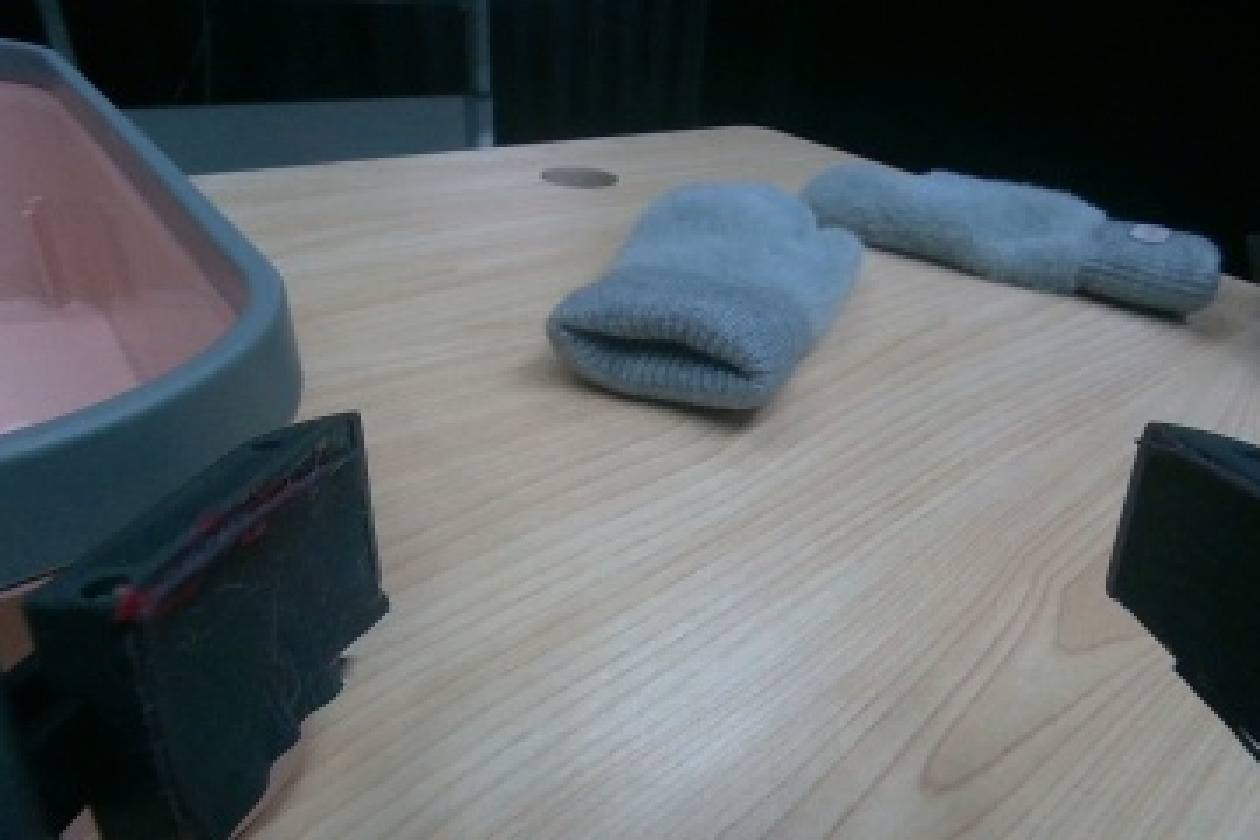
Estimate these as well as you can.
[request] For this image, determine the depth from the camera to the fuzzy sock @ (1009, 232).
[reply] The fuzzy sock @ (1009, 232) sits about 40.1 cm away.
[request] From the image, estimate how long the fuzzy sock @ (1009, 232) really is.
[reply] Maybe 21.1 cm.
